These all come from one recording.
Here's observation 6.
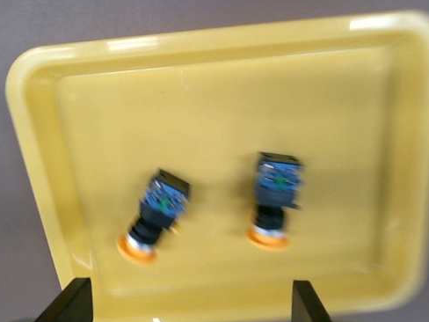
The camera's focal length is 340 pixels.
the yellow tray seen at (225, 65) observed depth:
28 cm
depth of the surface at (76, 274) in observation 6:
30 cm
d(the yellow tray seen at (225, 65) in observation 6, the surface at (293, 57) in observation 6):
6 cm
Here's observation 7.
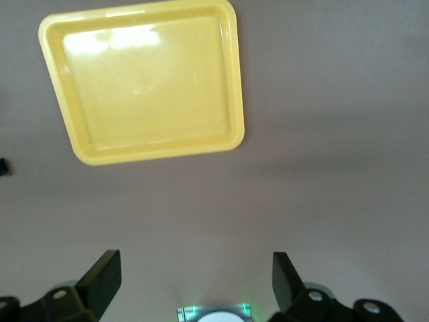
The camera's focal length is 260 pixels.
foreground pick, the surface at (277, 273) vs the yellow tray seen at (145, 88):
the surface at (277, 273)
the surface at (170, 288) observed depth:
66 cm
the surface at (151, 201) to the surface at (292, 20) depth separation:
11 cm
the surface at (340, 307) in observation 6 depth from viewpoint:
32 cm
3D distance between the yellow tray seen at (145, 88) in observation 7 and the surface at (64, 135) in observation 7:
19 cm
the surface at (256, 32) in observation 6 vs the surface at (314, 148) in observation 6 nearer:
the surface at (256, 32) in observation 6
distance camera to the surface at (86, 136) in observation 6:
29 cm
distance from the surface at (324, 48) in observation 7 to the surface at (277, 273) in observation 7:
47 cm
